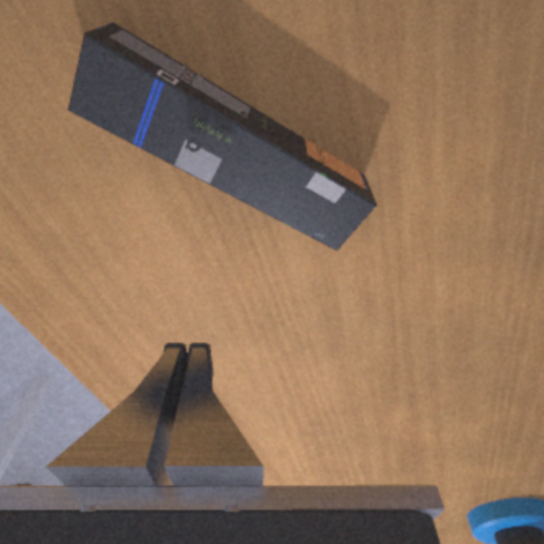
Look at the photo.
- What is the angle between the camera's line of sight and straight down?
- approximately 38 deg
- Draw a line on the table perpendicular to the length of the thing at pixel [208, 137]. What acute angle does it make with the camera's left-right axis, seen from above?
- approximately 60 deg
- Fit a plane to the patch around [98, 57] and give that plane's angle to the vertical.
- approximately 90 deg
